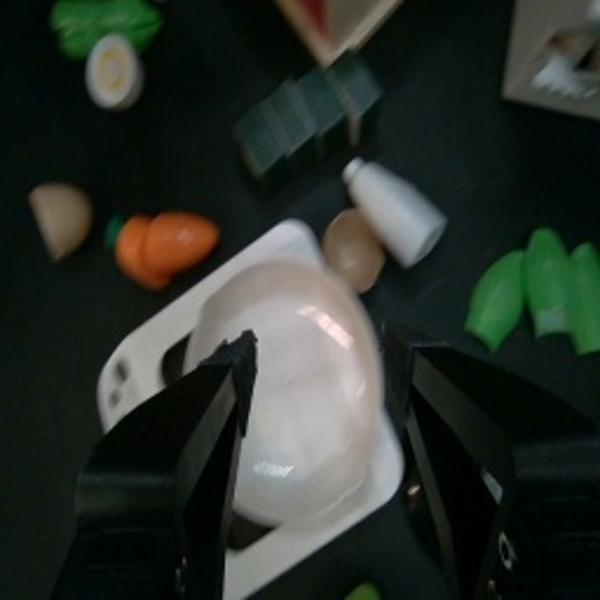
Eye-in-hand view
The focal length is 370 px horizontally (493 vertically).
From where the picture was taken, pixel (99,216) is about 288 millimeters away.
Pixel (237,521) lies at roughly 234 millimeters from the camera.
Pixel (315,141) lies at a distance from pixel (59,90) of about 223 millimeters.
Going straight from pixel (406,50) to pixel (535,308) covers 168 millimeters.
Seen from the camera, pixel (566,139) lies at a depth of 259 millimeters.
The vector from pixel (566,139) to pixel (99,216) has a length of 350 millimeters.
